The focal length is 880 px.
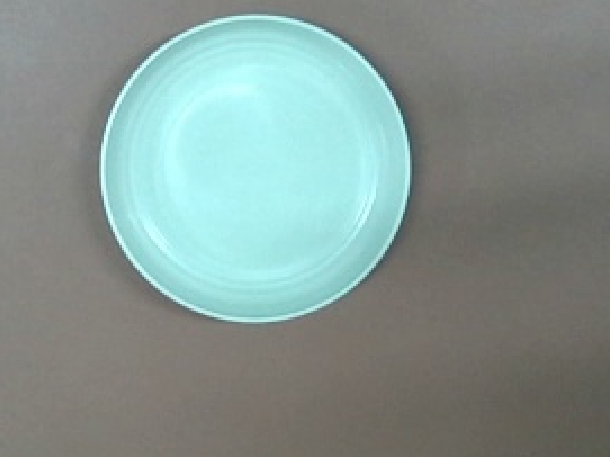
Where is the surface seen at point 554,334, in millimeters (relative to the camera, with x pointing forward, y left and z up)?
(571, -158, -67)

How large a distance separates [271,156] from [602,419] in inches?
10.81

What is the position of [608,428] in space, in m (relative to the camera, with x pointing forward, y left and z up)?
(0.585, -0.196, -0.130)

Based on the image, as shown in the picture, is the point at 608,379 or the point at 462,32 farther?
the point at 608,379

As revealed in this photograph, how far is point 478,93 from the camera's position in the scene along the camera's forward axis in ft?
1.77

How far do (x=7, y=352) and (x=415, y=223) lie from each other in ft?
0.90

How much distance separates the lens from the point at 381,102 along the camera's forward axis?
0.53 m

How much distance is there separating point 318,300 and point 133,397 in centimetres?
13.8

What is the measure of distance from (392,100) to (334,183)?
0.06 metres

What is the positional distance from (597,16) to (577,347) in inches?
8.14

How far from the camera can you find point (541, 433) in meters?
0.58

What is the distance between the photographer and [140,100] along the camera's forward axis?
0.52 meters

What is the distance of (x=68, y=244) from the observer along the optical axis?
0.55 meters

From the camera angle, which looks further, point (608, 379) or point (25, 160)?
point (608, 379)

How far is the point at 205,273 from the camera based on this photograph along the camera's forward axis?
0.55m

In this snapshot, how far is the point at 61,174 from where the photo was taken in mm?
537

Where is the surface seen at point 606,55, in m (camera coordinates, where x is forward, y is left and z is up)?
(0.538, -0.181, 0.105)

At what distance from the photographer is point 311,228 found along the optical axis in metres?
0.55

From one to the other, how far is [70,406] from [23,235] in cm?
11.7

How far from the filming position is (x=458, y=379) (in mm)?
573
